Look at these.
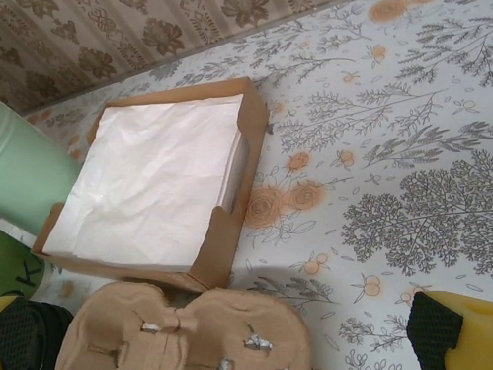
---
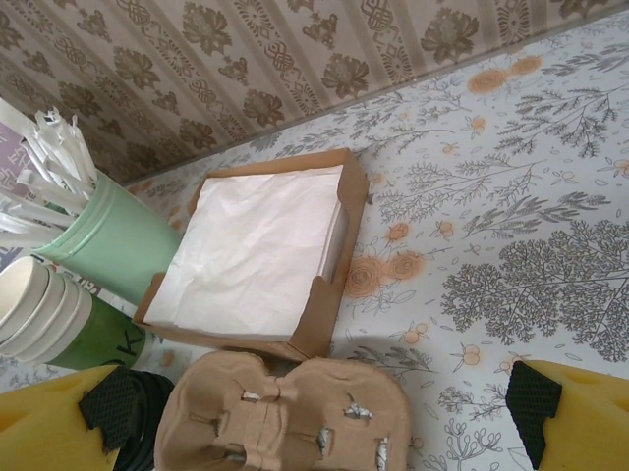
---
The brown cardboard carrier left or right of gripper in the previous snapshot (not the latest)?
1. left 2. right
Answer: 1
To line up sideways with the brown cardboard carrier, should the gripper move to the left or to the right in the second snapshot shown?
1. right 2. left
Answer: 2
